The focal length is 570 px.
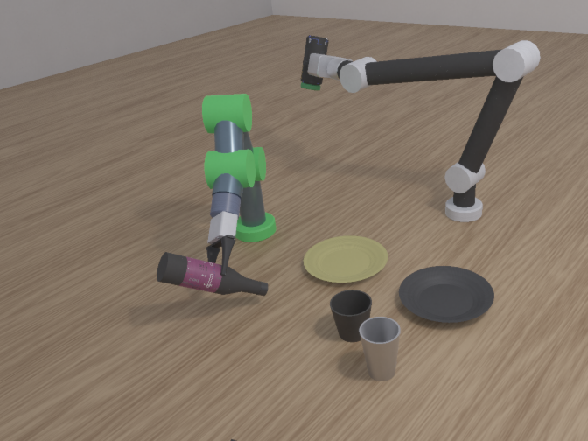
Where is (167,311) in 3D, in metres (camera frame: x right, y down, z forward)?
(-0.280, 0.201, 1.279)

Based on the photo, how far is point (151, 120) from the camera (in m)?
2.494

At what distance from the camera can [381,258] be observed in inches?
52.67

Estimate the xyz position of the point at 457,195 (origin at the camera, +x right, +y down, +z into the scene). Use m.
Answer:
(0.425, -0.065, 1.456)

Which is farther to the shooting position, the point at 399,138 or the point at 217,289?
the point at 399,138

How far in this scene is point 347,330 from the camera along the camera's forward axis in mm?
1096

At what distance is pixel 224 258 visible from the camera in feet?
3.838

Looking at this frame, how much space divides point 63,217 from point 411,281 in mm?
1091

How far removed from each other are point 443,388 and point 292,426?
0.890ft

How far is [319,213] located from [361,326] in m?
0.625

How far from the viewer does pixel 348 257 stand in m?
1.374

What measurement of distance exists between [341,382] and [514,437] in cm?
30.6

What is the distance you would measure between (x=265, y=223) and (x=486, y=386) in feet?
2.389

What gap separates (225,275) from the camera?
116.6 centimetres

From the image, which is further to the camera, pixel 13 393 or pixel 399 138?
pixel 399 138

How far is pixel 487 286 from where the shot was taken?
1183 mm

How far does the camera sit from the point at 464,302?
1.176 meters

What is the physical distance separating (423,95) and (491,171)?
0.800 meters

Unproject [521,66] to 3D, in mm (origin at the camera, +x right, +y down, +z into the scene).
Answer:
(485, -327, 1181)

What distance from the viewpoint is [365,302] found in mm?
1128
